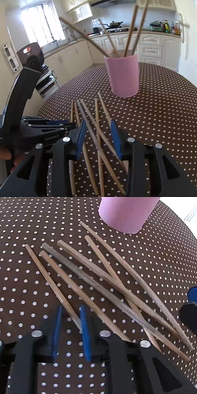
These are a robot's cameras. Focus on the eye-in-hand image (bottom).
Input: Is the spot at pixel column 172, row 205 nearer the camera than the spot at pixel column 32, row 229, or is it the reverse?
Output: Pretty sure it's the spot at pixel column 32, row 229.
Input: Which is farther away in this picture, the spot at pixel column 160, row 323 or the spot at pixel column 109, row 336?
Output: The spot at pixel column 160, row 323 is more distant.
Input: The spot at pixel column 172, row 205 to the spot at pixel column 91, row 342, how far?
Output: About 648 millimeters apart.
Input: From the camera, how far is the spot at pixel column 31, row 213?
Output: Maybe 151 millimeters.
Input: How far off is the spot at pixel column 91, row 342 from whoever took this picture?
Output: I'd say 78 millimeters.
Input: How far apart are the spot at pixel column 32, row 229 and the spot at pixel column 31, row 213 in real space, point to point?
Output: Straight line: 38 millimeters.
